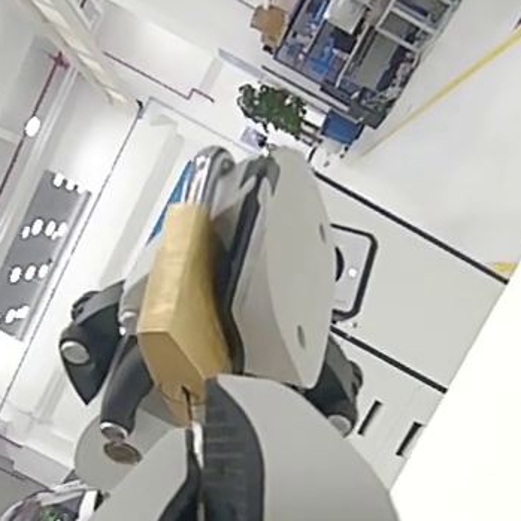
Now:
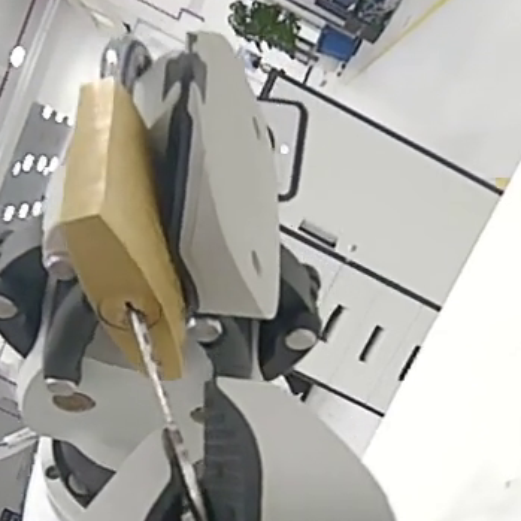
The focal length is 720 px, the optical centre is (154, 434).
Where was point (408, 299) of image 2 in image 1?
[409, 377]
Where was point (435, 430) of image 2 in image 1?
[435, 508]
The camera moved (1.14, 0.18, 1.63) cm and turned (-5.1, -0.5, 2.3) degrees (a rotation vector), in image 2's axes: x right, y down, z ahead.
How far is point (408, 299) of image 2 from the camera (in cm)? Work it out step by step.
Match in image 1: (409, 377)
Lens distortion: small
With the camera's turn undone = (409, 377) rotated by (5.1, 0.5, -2.3) degrees = (415, 301)
Disparity in x = 415 − 408 = 7 px, too small to triangulate
Depth ≈ 206.3 cm
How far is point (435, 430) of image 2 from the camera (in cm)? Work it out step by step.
Match in image 1: (435, 508)
Lens distortion: small
With the camera's turn undone = (435, 508) rotated by (5.1, 0.5, -2.3) degrees = (442, 432)
Disparity in x = 442 − 435 = 7 px, too small to triangulate
Depth ≈ 46.3 cm
